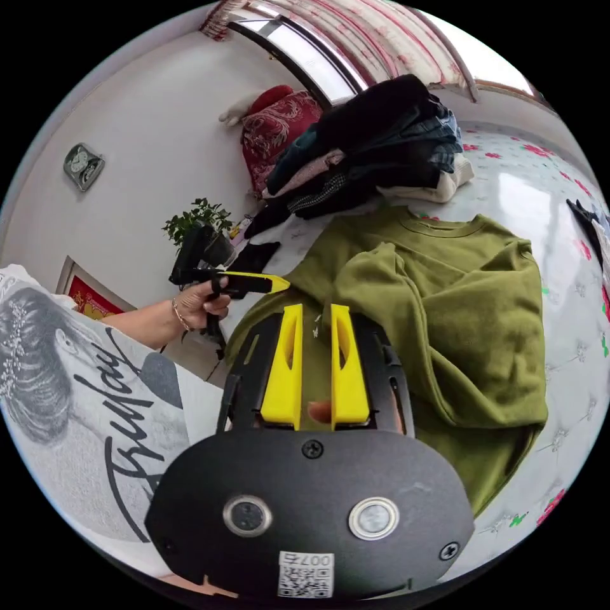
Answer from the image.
Operator: Can you see the shirt? Yes or no?
Robot: yes
